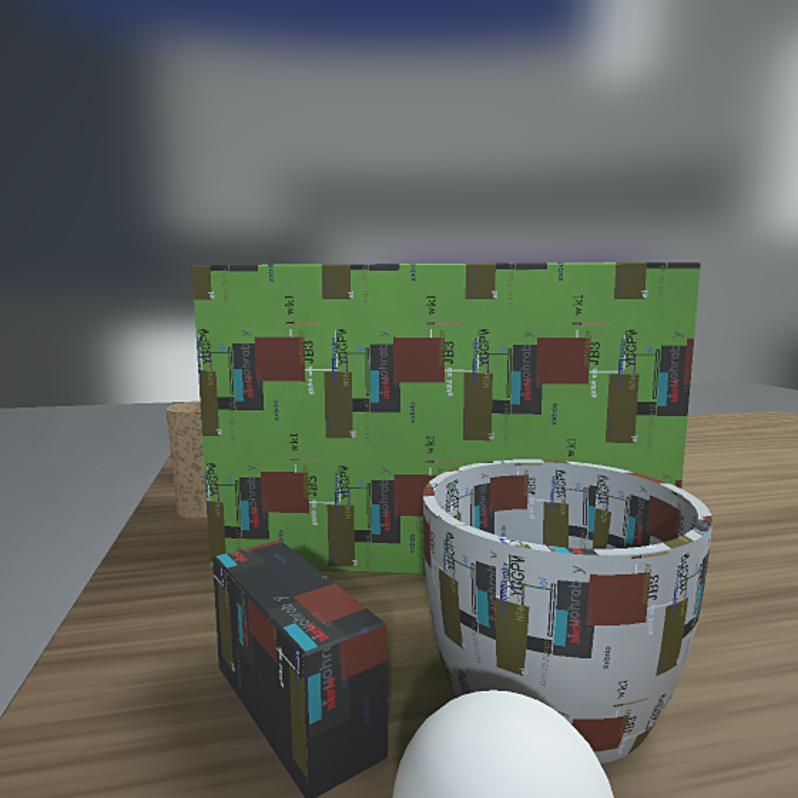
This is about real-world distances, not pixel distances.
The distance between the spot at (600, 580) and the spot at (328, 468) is 18cm.
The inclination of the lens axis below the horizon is 10 degrees.
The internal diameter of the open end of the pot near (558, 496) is 9cm.
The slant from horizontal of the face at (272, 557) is 0 degrees.
